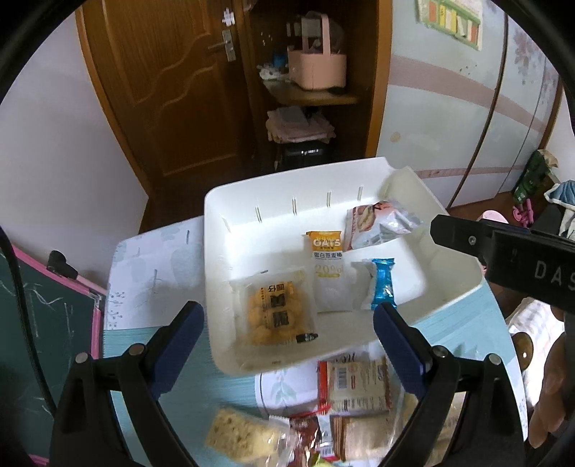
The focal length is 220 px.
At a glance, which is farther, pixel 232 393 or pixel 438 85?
pixel 438 85

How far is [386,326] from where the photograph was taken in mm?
92

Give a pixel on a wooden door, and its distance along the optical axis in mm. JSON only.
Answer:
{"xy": [162, 90], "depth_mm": 841}

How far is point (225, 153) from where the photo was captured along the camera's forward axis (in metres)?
1.289

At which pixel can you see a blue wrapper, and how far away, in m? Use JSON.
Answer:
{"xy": [383, 286], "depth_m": 0.255}

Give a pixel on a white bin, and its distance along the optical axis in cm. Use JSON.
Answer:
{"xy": [216, 252], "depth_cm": 26.2}

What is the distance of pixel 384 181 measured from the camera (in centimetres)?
34.9

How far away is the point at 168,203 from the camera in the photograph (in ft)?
4.535

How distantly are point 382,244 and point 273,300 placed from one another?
0.196m

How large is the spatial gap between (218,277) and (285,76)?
0.963m

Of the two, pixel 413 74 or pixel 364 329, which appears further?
pixel 413 74

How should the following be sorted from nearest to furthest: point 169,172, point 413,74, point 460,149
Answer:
point 413,74
point 460,149
point 169,172

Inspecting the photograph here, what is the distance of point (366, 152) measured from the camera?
2.416 ft

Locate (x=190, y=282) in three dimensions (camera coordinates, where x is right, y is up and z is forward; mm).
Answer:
(-144, -58, 310)

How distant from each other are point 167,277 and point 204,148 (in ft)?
3.791

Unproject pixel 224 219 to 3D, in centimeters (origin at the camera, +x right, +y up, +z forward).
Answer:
(-9.5, 3.8, 33.4)

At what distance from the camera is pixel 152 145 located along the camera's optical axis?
1089 millimetres

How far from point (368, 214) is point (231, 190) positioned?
0.646 ft

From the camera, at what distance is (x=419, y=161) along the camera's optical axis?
834 millimetres

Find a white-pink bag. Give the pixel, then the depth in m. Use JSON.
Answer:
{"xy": [377, 223], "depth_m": 0.276}

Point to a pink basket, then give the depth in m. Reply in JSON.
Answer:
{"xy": [316, 68], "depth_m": 0.588}

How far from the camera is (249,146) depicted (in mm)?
1292
